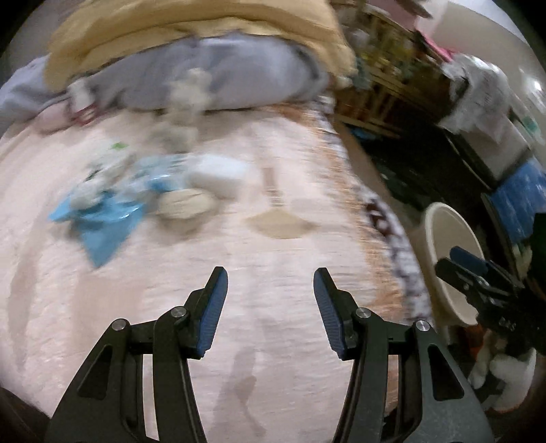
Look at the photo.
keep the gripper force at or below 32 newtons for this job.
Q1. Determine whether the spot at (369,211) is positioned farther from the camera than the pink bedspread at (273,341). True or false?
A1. true

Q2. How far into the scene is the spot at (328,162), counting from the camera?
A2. Maybe 0.273 m.

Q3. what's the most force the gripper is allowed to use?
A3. it can use up to 32 newtons.

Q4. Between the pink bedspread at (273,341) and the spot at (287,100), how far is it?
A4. Approximately 0.361 m.

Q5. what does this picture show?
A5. it shows black gripper fingers over a patterned bed with a few small items scattered on it.

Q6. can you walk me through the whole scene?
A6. a bed with a pale pinkish patterned cover fills most of the view, with a small group of blue, white and tan items on it. folded grey and yellowish fabric lies at the far end, and there's a cluttered dark area on the right. black gripper fingers reach in from the bottom.

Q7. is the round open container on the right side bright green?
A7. no, that round open container is white.

